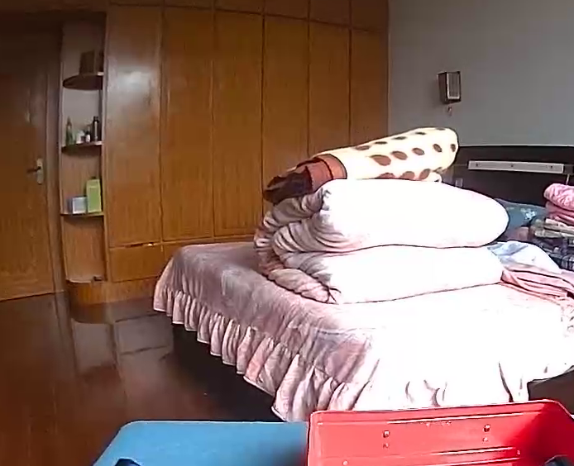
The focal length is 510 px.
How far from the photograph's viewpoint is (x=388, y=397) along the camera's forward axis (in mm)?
1037

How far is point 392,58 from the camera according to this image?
4.067 metres

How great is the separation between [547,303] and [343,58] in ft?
10.144

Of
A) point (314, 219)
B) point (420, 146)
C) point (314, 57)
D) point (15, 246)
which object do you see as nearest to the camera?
point (314, 219)

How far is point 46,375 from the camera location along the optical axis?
6.962 feet

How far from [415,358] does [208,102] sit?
2874mm

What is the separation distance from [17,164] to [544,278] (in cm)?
354.1

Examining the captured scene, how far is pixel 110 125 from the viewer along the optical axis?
10.711 ft

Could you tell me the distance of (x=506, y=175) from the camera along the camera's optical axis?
302.3 centimetres

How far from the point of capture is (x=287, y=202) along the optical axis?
1.476 metres

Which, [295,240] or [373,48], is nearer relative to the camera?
[295,240]

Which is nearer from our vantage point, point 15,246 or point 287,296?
point 287,296

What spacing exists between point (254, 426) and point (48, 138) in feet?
11.812

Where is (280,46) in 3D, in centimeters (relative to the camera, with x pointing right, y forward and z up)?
(-7.3, 372.6, 143.6)

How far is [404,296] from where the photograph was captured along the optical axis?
4.384ft

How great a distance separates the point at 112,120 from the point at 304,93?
145.1cm

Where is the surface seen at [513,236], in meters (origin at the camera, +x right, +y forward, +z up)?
(1.095, 2.313, 0.007)

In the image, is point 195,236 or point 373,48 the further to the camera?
point 373,48

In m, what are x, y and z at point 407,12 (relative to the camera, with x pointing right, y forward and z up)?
(0.934, 3.870, 1.863)

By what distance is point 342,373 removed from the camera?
108.0cm

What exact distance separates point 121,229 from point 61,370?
52.68 inches

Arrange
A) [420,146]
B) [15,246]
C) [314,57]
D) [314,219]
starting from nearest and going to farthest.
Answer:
[314,219] < [420,146] < [15,246] < [314,57]

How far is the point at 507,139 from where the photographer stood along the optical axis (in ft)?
10.036
